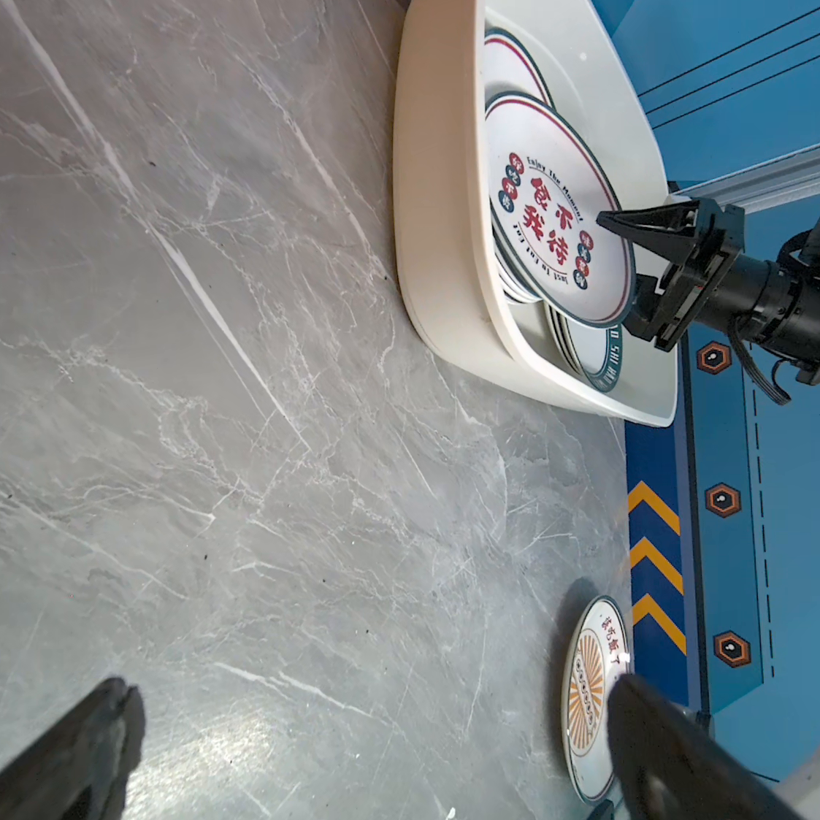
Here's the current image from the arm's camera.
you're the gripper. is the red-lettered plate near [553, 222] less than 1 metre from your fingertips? yes
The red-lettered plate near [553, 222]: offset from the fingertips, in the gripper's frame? right: 16.4 cm; up: 4.4 cm; forward: 39.5 cm
